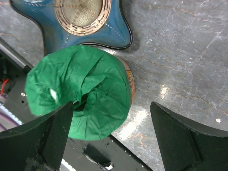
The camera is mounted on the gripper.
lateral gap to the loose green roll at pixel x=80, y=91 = Left: 0.03 metres.
